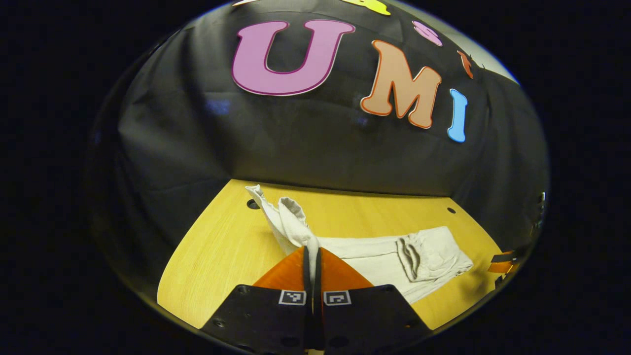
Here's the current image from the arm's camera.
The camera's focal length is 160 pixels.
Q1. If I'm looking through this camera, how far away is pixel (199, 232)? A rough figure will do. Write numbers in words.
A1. Eleven inches.

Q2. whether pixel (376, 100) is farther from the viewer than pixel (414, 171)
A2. No.

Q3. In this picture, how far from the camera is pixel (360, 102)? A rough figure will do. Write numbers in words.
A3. Fourteen inches.

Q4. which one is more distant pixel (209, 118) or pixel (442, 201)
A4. Pixel (442, 201).

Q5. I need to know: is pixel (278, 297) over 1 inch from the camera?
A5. Yes.

